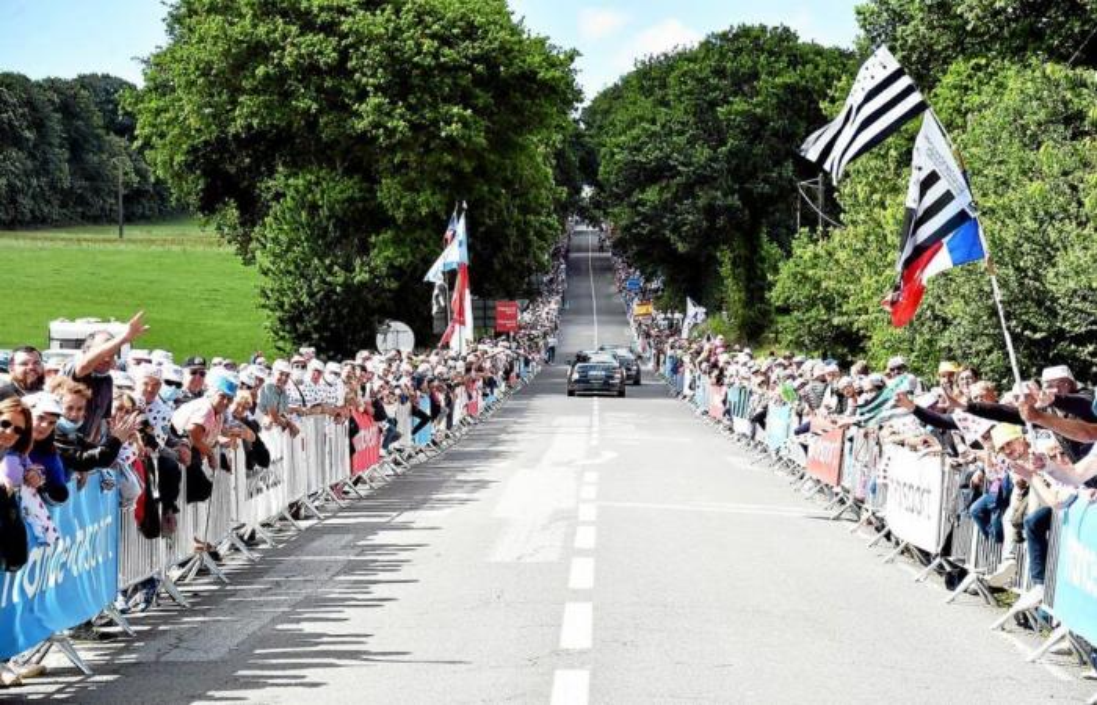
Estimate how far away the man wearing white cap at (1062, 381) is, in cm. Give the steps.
Endpoints: (1041, 384), (1091, 389)
True size ≈ 39.3 cm
Apparent size = sqrt((1091 - 1041)^2 + (389 - 384)^2) = 50 px
Focal length ≈ 1680 px
Depth = focal length * true size / apparent size = 1680 * 39.3 / 50 = 1320.5 cm
